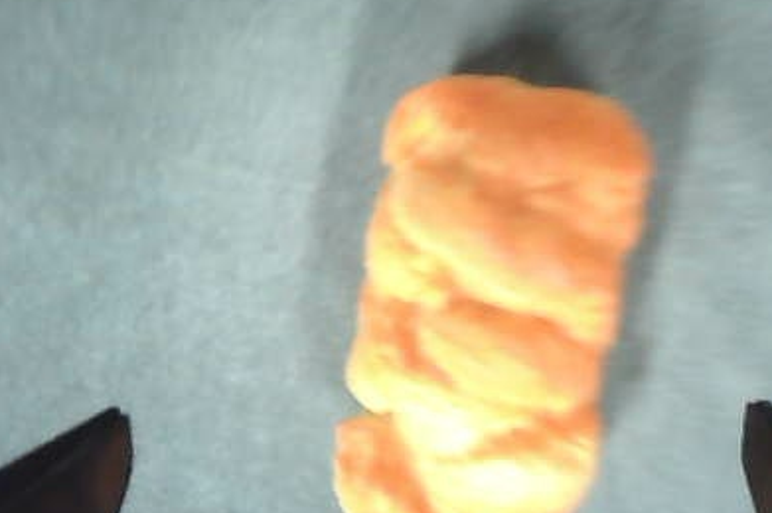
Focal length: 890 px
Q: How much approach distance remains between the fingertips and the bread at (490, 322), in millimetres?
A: 62
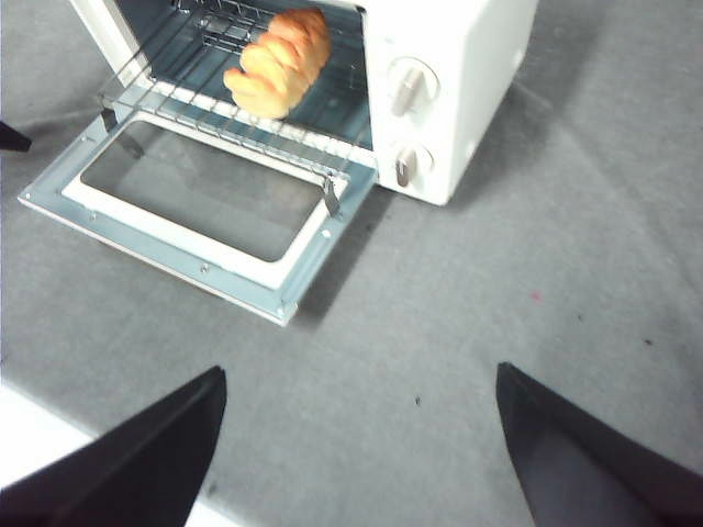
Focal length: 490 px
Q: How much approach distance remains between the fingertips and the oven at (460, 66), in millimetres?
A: 224
